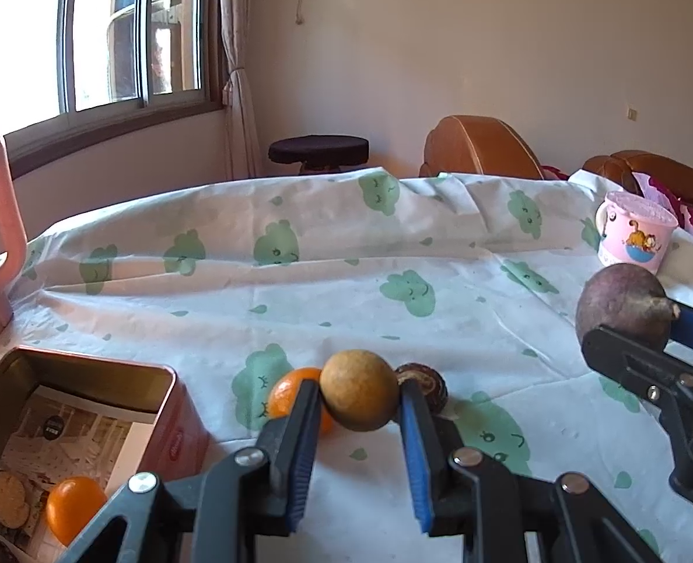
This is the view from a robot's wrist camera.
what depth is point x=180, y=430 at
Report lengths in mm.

The camera is 138 mm from point x=180, y=430.

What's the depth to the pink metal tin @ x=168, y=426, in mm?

The camera is 130 mm from the pink metal tin @ x=168, y=426.

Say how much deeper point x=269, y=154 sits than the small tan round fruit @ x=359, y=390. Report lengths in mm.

Just about 1823 mm.

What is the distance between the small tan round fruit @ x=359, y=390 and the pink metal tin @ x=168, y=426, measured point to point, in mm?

Roughly 89 mm.

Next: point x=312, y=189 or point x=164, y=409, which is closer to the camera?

Going with point x=164, y=409.

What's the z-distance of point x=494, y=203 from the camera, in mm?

I'd estimate 377 mm.

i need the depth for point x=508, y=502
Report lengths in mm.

Estimated at 57 mm.

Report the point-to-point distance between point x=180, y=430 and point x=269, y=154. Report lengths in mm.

I'd say 1990 mm.

